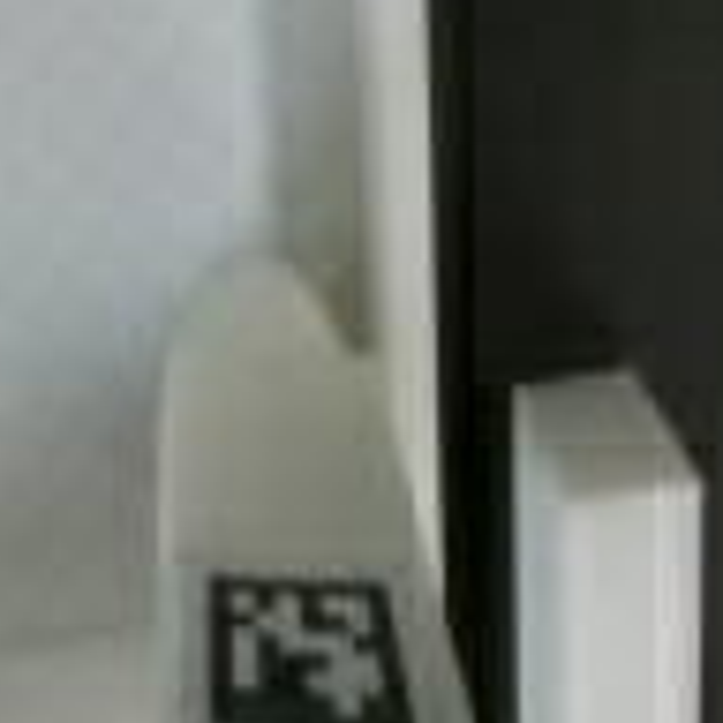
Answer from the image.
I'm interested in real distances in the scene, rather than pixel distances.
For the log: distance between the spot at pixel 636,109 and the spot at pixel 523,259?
0.9 in
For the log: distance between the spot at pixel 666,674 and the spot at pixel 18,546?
4.2 in
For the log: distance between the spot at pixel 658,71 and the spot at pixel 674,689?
2.2 in
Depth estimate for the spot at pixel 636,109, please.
8.0 in
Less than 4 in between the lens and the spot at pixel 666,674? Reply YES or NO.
NO
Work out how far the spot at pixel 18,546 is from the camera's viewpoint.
7.9 in
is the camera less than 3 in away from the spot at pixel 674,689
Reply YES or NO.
NO
